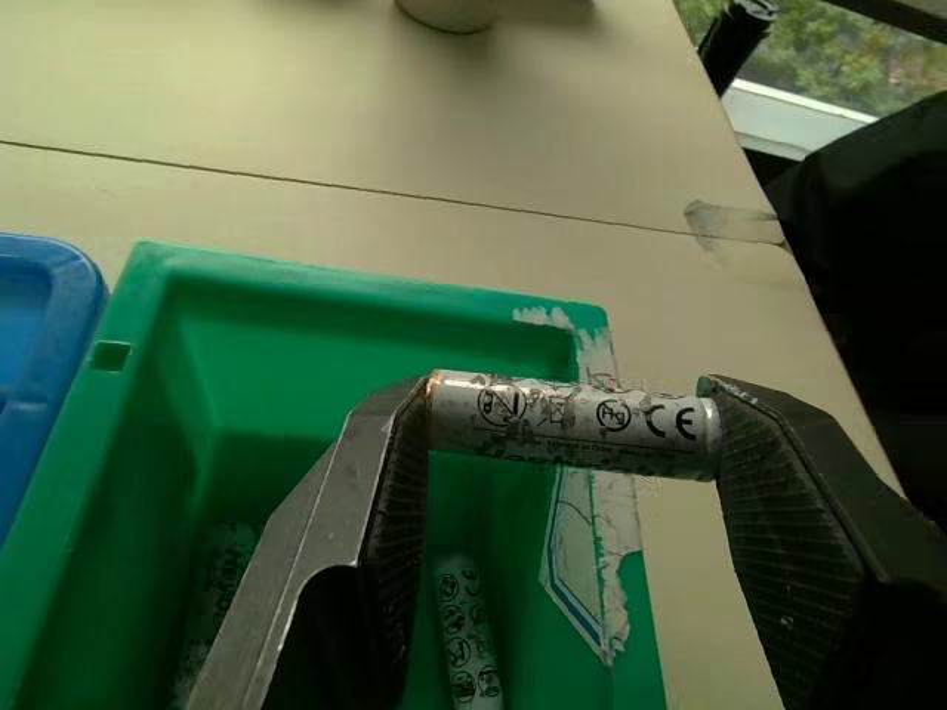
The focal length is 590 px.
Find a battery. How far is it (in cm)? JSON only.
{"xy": [530, 420], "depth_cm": 9.4}
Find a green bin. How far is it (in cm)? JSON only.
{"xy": [225, 370], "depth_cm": 15.0}
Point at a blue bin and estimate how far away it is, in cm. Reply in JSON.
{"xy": [54, 295], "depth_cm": 14.4}
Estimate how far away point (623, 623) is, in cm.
10.5
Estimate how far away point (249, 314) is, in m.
0.14
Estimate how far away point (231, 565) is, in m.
0.17
